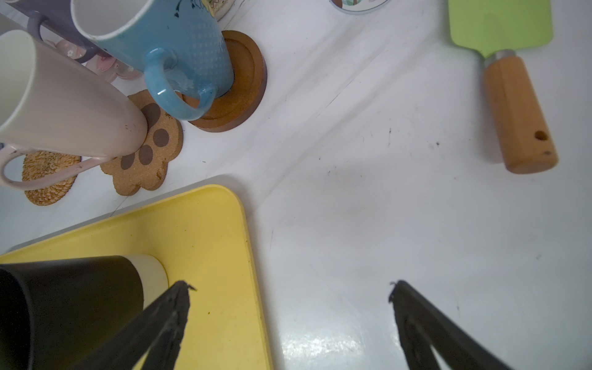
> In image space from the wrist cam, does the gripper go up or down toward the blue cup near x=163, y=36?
up
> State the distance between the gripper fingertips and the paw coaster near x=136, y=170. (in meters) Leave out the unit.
0.235
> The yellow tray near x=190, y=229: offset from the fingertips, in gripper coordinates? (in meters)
left: 0.099, then down: 0.056, then forward: 0.107
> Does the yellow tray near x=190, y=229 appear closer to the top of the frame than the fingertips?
yes
